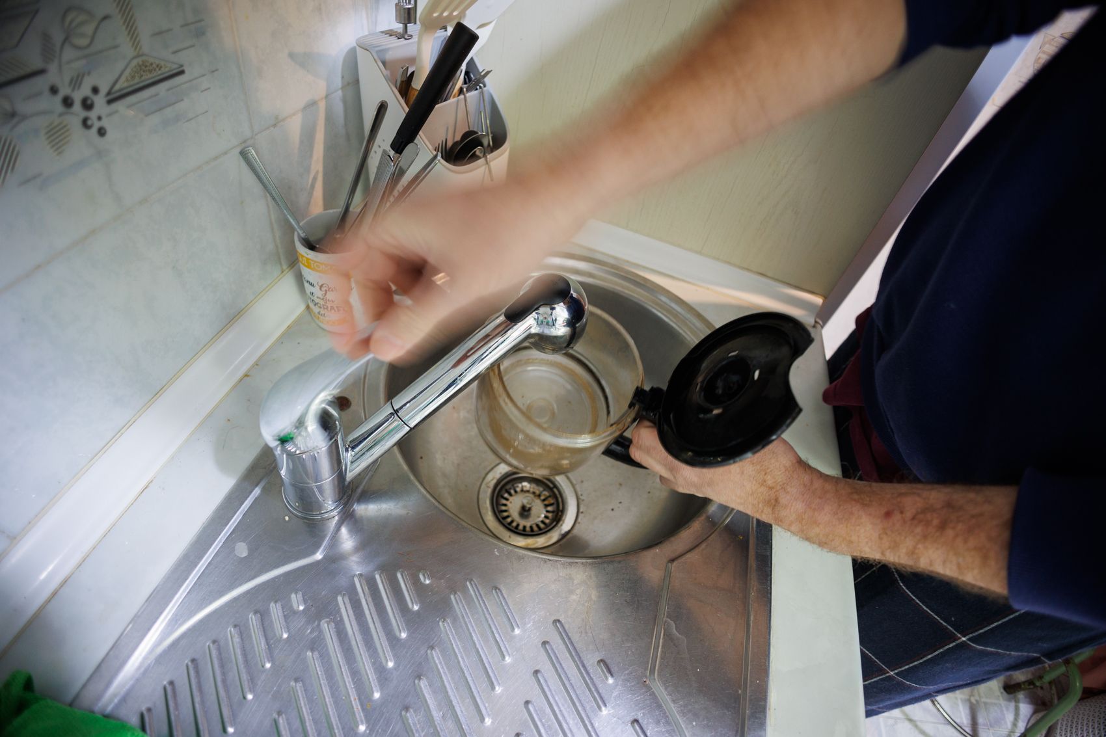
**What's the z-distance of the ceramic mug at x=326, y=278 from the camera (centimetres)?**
The depth is 59.7 centimetres.

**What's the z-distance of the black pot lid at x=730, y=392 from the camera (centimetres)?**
The depth is 53.0 centimetres.

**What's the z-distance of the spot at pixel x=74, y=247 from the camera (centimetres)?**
The depth is 45.1 centimetres.

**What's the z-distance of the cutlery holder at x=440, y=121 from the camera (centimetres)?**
The depth is 65.3 centimetres.

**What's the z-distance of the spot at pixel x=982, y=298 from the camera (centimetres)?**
The depth is 53.7 centimetres.

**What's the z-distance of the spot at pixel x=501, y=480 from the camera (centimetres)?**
The depth is 76.0 centimetres.

